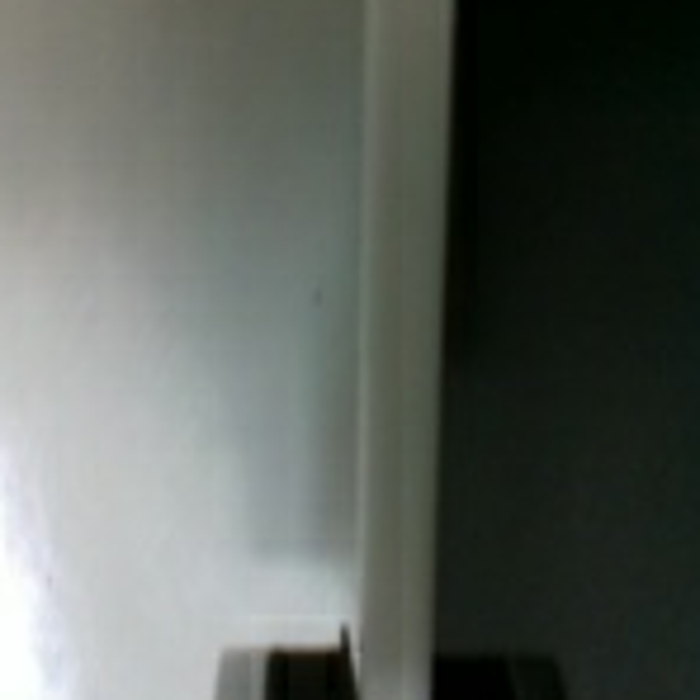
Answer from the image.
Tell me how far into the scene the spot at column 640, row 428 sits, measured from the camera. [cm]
11 centimeters
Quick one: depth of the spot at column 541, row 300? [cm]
11 centimeters
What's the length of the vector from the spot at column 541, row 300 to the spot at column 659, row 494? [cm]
3 centimeters
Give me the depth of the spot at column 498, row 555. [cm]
12 centimeters
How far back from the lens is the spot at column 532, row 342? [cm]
11 centimeters
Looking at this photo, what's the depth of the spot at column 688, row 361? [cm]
11 centimeters
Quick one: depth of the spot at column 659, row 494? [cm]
12 centimeters
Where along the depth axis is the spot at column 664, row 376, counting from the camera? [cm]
11 centimeters
